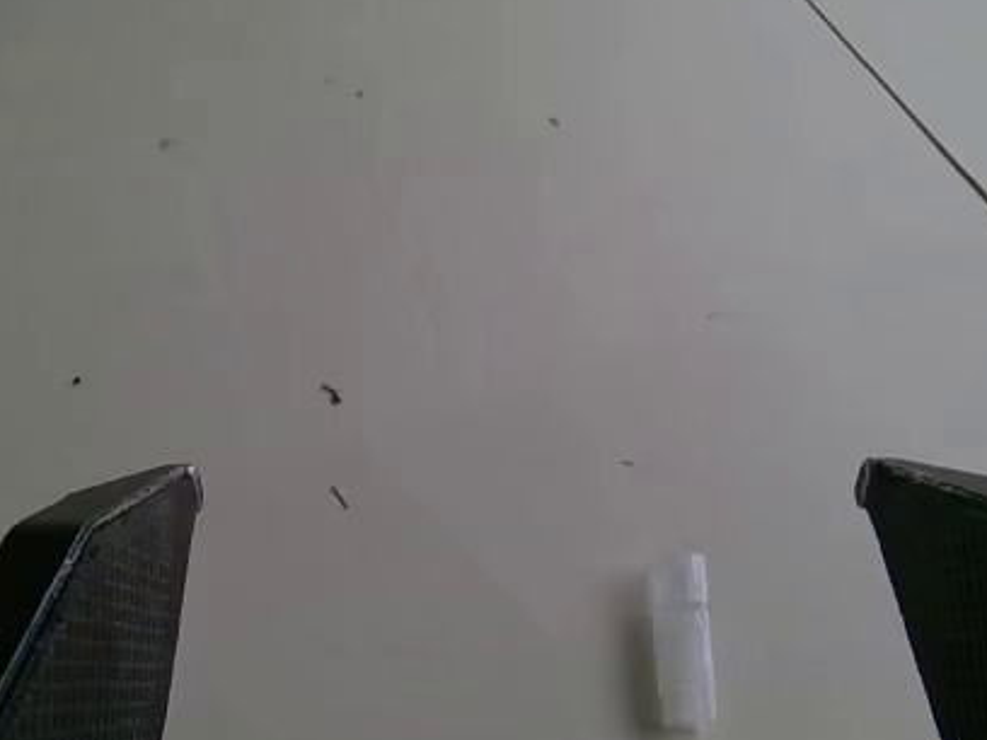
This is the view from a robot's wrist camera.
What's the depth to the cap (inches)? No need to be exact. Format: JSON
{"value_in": 7}
